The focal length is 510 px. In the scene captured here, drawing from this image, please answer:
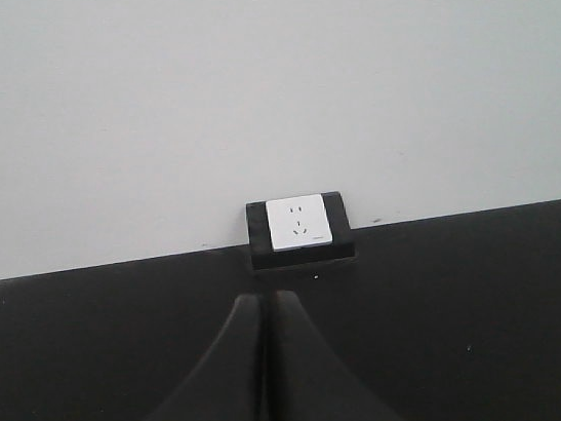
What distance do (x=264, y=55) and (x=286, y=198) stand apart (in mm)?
215

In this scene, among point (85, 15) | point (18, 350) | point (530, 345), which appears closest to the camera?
point (530, 345)

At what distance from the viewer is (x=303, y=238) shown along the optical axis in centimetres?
71.8

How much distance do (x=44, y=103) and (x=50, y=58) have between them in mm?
63

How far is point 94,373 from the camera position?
551mm

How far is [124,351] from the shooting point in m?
0.581

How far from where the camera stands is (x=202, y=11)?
2.180 ft

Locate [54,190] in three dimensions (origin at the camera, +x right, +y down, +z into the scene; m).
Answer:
(-0.332, -0.030, 0.737)

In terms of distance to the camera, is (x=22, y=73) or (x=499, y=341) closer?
(x=499, y=341)

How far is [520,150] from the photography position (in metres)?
0.787

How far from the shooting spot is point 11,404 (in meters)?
0.520

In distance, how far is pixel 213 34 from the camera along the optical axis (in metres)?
0.677

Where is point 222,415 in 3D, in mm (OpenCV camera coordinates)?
(-8, 28, 69)

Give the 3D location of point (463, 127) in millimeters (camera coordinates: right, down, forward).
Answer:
(272, -124, 763)

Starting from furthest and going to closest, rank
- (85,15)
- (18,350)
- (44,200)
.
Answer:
(44,200), (85,15), (18,350)

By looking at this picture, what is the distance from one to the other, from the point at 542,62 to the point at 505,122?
3.75 inches

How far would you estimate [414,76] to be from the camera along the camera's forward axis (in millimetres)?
726

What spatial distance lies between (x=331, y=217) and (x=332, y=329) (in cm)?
20.7

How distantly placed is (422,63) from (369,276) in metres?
0.310

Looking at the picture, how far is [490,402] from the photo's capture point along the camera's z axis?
0.458 metres

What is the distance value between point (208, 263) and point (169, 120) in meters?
0.217

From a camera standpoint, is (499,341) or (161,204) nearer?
(499,341)

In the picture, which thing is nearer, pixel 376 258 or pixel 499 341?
pixel 499 341
